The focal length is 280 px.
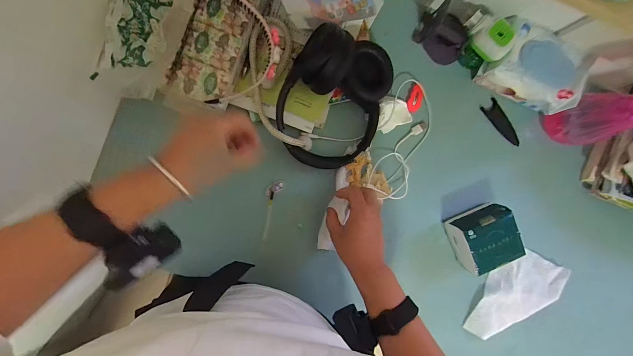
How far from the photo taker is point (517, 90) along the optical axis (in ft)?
1.576

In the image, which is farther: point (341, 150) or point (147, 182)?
point (341, 150)

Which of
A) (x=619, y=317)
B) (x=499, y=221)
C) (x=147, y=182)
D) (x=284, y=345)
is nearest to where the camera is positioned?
(x=284, y=345)

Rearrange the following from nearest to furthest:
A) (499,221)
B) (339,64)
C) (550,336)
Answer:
1. (339,64)
2. (499,221)
3. (550,336)

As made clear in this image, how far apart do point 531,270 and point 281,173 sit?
0.500 meters

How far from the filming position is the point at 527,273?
1.728 feet

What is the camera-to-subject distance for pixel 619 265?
65.1 cm

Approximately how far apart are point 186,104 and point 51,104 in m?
0.139

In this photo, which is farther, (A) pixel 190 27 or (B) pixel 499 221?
(B) pixel 499 221

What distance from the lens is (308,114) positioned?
46.7 cm

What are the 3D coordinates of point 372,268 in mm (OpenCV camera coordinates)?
(75, 122, 380)

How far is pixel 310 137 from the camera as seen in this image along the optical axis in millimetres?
473

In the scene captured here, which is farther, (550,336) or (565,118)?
(550,336)

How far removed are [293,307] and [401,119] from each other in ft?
1.152

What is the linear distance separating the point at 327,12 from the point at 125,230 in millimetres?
396

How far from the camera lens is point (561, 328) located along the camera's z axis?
2.863ft

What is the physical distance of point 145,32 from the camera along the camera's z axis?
13.87 inches

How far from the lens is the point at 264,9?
0.434 meters

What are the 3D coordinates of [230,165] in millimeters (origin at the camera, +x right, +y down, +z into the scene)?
(-99, -14, 323)

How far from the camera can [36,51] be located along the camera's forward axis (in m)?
0.280

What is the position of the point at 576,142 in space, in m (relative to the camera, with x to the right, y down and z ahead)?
(0.466, -0.064, 0.506)

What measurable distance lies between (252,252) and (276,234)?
0.049m

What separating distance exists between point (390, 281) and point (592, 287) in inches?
30.12
